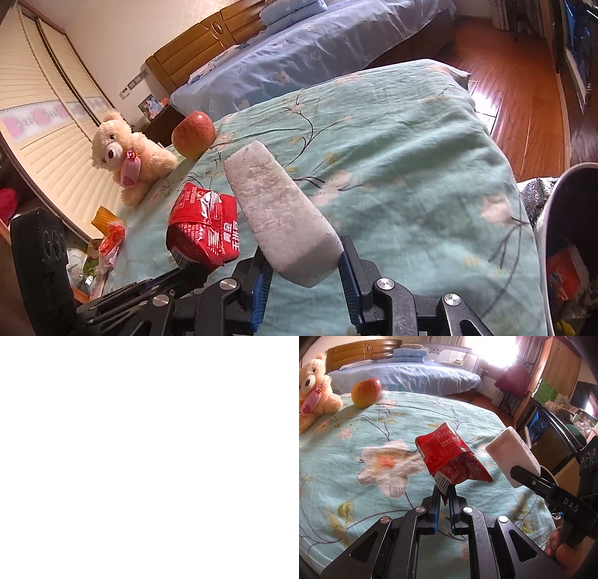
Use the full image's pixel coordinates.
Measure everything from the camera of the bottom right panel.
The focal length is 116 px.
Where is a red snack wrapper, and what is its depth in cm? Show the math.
Pixel: (448, 457)
Endpoints: (430, 474), (470, 449)
Apparent span = √((470 − 430)² + (474 − 449)²) = 47 px
Real span ≈ 4.3 cm
Depth = focal length × real span ÷ apparent span = 116 × 4.3 ÷ 47 = 10.6 cm
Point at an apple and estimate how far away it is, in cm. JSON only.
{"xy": [366, 389], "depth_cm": 20.2}
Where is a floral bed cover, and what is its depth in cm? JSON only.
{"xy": [355, 440], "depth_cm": 16.7}
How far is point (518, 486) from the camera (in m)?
0.138
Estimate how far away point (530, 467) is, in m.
0.115
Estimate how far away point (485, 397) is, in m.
2.293
